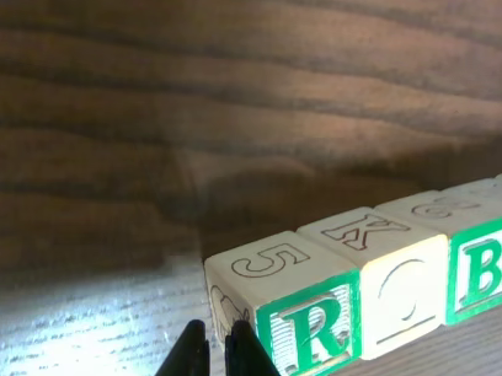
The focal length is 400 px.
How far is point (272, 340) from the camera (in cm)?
8.9
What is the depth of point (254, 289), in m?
0.094
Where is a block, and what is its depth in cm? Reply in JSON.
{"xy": [396, 250], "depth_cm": 10.2}
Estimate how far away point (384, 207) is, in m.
0.132
